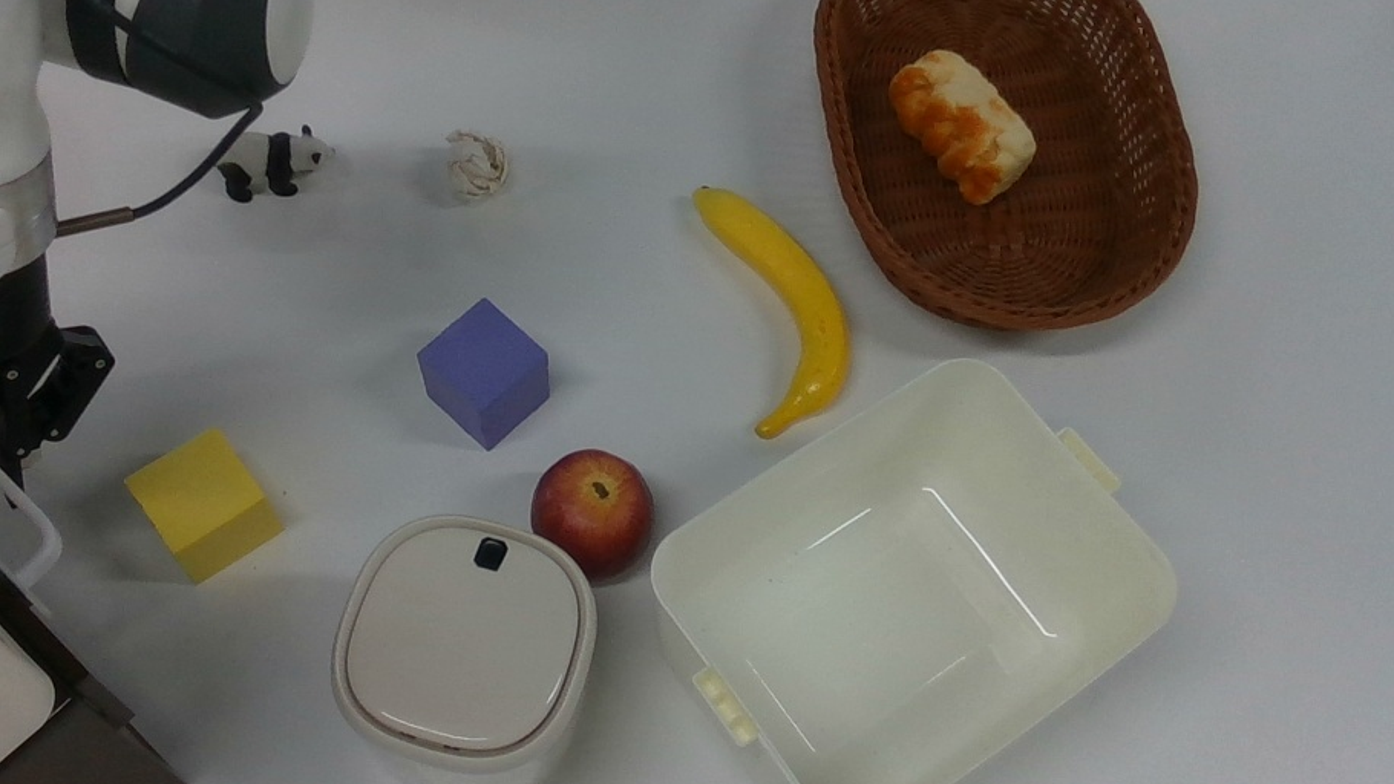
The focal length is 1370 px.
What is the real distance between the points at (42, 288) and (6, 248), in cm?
5.5
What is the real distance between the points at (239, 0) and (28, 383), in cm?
23.2
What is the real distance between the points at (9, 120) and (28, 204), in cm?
4.2
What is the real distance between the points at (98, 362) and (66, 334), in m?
0.021
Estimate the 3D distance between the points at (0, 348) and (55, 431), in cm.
9.5
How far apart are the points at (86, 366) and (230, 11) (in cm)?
22.3
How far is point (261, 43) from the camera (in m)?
0.593
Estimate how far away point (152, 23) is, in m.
0.580
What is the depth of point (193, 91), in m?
0.600
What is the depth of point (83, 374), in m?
0.710
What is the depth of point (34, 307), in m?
0.641
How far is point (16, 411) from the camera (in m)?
0.693
